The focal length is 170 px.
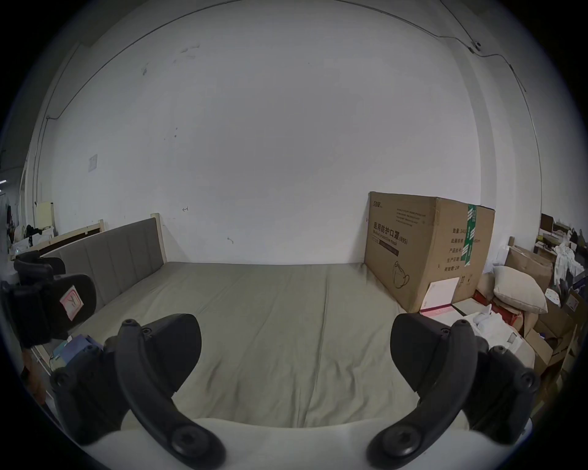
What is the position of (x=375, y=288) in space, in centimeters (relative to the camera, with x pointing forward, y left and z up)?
(81.6, -42.5, -27.8)

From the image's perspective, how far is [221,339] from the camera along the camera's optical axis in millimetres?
490

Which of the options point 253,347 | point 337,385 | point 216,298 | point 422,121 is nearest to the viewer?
point 337,385

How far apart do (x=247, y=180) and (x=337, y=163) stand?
0.574 metres

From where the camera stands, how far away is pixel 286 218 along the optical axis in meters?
1.087

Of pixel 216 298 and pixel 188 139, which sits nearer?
pixel 216 298

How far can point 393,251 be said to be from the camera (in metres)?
0.782

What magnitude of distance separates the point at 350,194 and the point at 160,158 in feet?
4.506

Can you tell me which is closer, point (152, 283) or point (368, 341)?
point (368, 341)

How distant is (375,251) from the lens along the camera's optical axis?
3.236 feet

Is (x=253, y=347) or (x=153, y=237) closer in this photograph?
(x=253, y=347)

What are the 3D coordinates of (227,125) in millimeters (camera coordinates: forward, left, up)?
(918, 428, 703)

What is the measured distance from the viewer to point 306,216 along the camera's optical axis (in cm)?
108.6

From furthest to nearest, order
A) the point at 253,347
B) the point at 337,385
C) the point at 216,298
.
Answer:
1. the point at 216,298
2. the point at 253,347
3. the point at 337,385

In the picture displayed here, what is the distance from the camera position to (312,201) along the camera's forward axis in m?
1.064

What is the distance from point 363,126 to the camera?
0.932 metres

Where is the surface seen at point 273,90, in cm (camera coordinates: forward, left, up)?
(86.0, 12.9, 93.6)

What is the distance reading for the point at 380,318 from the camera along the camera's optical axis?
595 millimetres

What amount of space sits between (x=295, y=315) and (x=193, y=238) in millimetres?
901

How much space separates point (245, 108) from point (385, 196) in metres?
1.016

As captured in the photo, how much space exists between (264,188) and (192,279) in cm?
70.2

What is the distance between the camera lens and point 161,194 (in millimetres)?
1010

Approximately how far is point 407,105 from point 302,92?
793 millimetres
